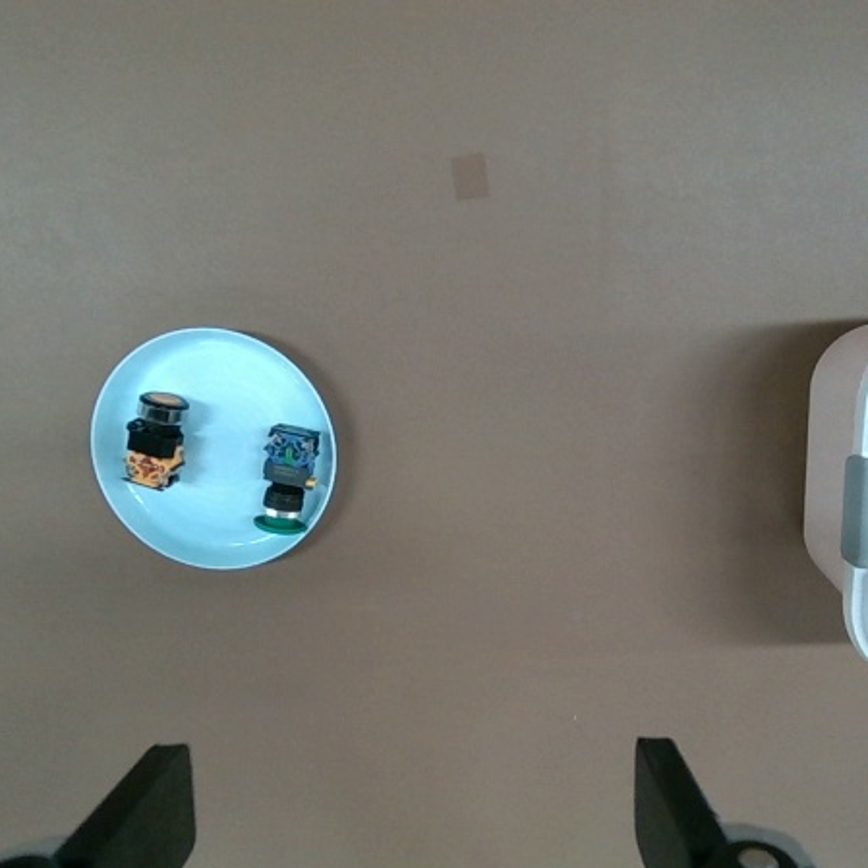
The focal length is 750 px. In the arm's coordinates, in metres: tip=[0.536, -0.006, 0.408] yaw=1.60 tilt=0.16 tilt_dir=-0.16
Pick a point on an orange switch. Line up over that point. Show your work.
Orange switch: pixel (155, 443)
Where the gripper would land: (468, 420)
Offset right in the picture ≈ -0.228 m
Offset up in the picture ≈ -0.007 m
Picture right, in the arm's axes = (cos(yaw), sin(yaw)) = (cos(1.60), sin(1.60)) = (-0.029, 1.000)
Picture up, in the arm's axes = (-sin(yaw), cos(yaw)) = (-1.000, -0.029)
Move = offset right · picture right + offset up · picture up = -0.228 · (-0.029, 1.000) + (-0.007) · (-1.000, -0.029) = (0.014, -0.228) m
New position = tip + move = (0.536, -0.006) + (0.014, -0.228) = (0.550, -0.234) m
Length of the move = √(0.014² + (-0.228)²) = 0.228 m
Lined up already (within 0.02 m)? 0.228 ≥ 0.02, so no
